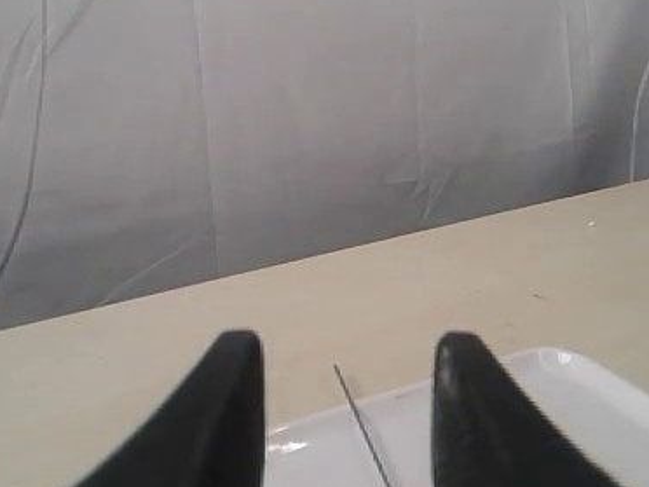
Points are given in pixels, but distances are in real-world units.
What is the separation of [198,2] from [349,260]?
0.28 m

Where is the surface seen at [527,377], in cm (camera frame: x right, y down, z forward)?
(13.6, 8.9, 58.5)

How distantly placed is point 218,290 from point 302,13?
0.29m

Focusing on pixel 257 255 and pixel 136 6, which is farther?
pixel 257 255

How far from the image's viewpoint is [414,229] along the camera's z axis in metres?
0.99

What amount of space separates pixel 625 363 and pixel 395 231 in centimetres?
41.3

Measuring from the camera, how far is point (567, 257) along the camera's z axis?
2.561 feet

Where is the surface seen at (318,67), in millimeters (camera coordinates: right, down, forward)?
(-6, -180, 864)

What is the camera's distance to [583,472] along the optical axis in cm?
8.4

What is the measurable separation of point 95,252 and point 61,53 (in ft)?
0.64

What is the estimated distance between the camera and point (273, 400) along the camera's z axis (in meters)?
0.57

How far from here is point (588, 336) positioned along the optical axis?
0.64 m

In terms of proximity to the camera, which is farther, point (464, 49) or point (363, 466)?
point (464, 49)

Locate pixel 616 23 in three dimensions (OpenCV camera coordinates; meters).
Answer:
(0.347, -0.260, 0.996)

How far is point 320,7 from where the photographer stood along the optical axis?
841 millimetres

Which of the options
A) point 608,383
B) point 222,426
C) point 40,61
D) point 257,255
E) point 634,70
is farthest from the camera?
point 634,70

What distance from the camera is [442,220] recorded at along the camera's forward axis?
1.01 m

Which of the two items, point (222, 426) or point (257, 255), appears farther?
point (257, 255)

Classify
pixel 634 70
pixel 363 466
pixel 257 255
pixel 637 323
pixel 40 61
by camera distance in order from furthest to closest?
1. pixel 634 70
2. pixel 257 255
3. pixel 40 61
4. pixel 637 323
5. pixel 363 466

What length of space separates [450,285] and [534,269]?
0.08m

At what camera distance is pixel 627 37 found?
1.01 m

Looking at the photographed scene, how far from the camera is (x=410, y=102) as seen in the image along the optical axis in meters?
0.93

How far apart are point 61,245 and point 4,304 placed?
0.07 m
